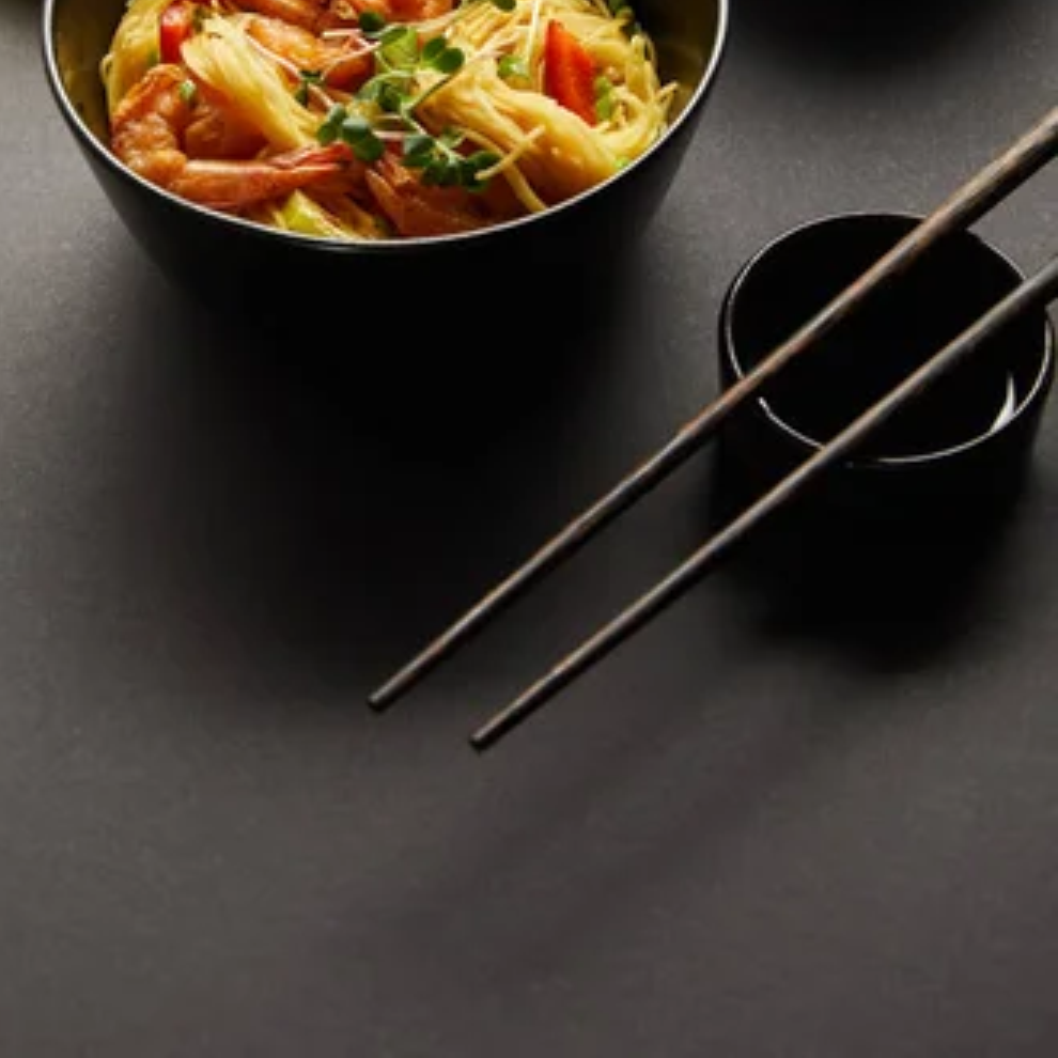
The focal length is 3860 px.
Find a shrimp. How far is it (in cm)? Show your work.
Location: (193, 174)
Opposite edges: (117, 117), (315, 187)
Size in the image = √((315 − 117)² + (187 − 117)²) = 210 px
Real size ≈ 4.6 cm
Distance = focal length × real size ÷ size in the image = 3860 × 4.6 ÷ 210 = 84.6 cm
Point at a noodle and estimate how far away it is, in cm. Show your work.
Location: (386, 88)
Opposite edges: (110, 88), (655, 62)
Size in the image = √((655 − 110)² + (88 − 62)²) = 546 px
Real size ≈ 11.9 cm
Distance = focal length × real size ÷ size in the image = 3860 × 11.9 ÷ 546 = 84.1 cm
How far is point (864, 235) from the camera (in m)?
0.832
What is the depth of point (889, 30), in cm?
93.2
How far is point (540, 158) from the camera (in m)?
0.825
